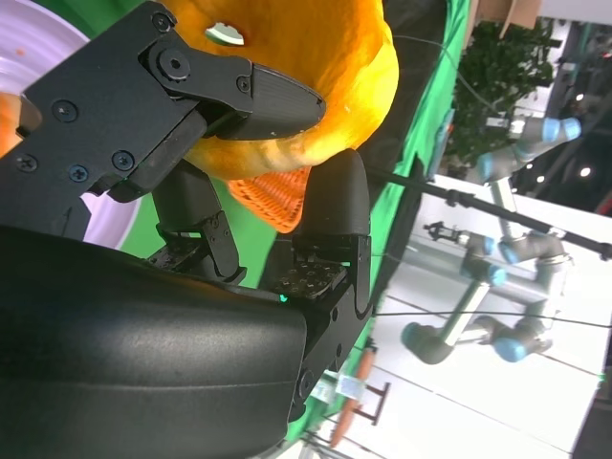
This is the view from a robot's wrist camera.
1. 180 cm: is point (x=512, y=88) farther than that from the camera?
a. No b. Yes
b. Yes
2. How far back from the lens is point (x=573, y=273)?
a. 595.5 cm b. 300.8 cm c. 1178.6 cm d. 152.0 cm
d. 152.0 cm
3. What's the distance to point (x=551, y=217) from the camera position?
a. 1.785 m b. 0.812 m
a. 1.785 m
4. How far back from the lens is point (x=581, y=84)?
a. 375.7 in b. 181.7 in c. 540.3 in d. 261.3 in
b. 181.7 in
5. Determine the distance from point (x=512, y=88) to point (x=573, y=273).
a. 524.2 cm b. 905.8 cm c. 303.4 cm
c. 303.4 cm
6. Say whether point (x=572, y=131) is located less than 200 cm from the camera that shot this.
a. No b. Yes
b. Yes
